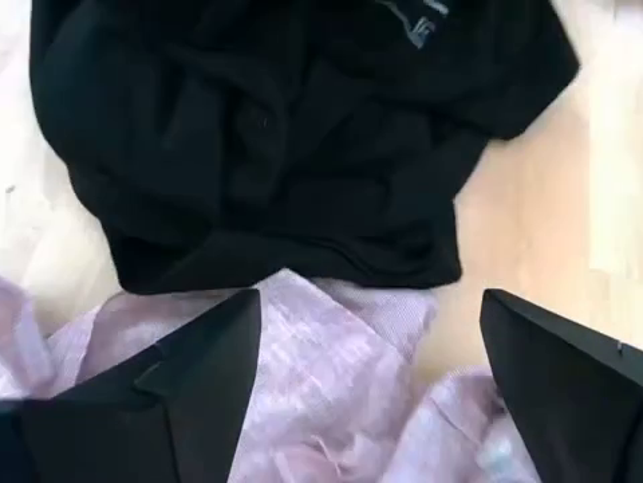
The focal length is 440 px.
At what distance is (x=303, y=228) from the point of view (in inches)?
7.21

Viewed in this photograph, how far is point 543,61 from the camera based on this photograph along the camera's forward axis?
247 mm

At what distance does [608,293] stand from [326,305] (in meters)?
0.170

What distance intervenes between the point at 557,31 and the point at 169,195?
0.233 metres

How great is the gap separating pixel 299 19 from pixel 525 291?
0.574 feet

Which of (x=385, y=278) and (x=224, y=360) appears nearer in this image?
(x=224, y=360)

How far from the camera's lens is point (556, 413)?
76mm

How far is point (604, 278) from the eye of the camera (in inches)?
9.49

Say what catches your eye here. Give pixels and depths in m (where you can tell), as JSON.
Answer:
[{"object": "black cloth", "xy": [292, 134]}, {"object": "soft pink knit garment", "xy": [320, 401], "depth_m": 0.165}]

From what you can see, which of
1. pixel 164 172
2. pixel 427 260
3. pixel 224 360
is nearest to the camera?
pixel 224 360

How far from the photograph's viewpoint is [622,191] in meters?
0.263

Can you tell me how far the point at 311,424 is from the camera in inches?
6.36

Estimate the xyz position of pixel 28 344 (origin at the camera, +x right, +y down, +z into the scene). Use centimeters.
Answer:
(-10.1, 3.5, 15.1)

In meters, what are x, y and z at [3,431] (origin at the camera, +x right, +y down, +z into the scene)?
(-0.024, 0.015, 0.034)

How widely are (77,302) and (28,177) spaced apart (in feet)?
0.206

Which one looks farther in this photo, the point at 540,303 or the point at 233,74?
the point at 540,303

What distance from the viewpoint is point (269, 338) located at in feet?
0.568

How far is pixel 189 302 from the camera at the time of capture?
0.183 meters
